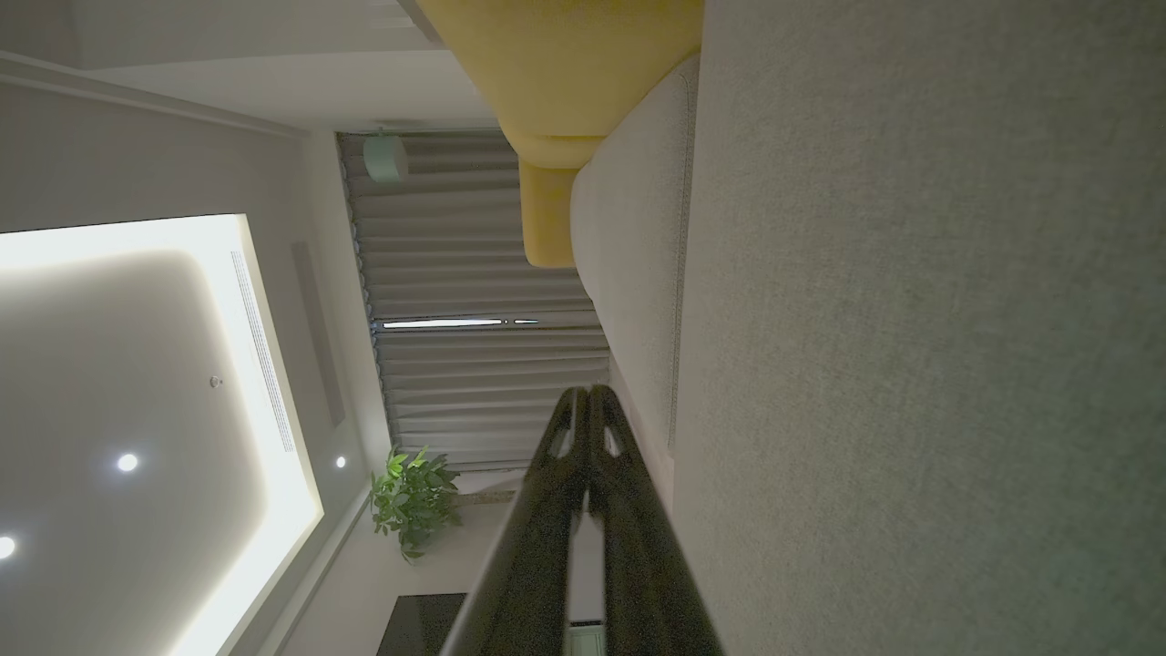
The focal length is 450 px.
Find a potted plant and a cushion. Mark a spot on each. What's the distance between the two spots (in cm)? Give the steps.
Potted plant: pixel (411, 497), depth ≈ 325.4 cm
Cushion: pixel (912, 319), depth ≈ 13.9 cm
Offset in the image plane ≈ 167.3 cm
Depth offset = 325.4 - 13.9 = 311.5 cm
Distance = √(offset in the image plane² + depth offset²) = √(167.3² + 311.5²) = 353.6 cm
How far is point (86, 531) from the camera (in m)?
1.678
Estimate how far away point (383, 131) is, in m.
3.160
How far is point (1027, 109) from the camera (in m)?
0.103
